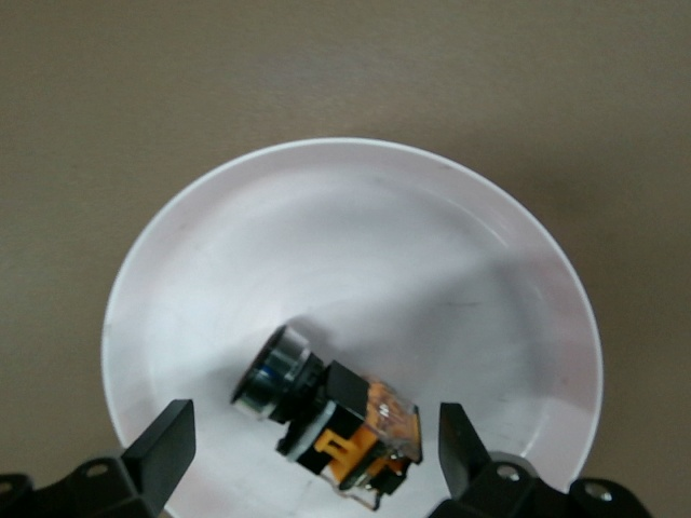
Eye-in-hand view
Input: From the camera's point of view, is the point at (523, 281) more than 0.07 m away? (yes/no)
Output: Yes
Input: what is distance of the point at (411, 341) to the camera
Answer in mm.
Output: 168 mm
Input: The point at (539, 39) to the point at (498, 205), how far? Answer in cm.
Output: 5.9 cm
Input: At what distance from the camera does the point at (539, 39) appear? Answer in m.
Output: 0.141 m
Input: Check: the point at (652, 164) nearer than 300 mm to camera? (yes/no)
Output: Yes
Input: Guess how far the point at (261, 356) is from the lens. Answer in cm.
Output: 14.4 cm
